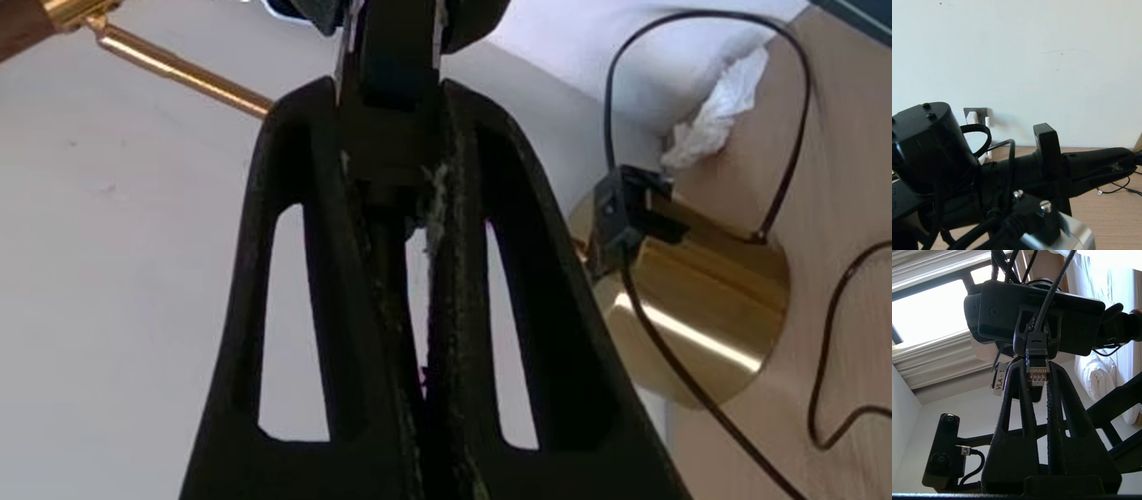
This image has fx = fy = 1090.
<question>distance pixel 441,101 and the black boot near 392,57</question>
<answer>0.3 inches.</answer>
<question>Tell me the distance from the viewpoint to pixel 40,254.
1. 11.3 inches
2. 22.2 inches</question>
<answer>2. 22.2 inches</answer>
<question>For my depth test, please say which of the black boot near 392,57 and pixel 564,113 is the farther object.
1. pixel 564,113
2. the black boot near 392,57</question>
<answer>1. pixel 564,113</answer>
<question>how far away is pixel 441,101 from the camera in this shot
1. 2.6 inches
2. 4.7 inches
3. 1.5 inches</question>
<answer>2. 4.7 inches</answer>
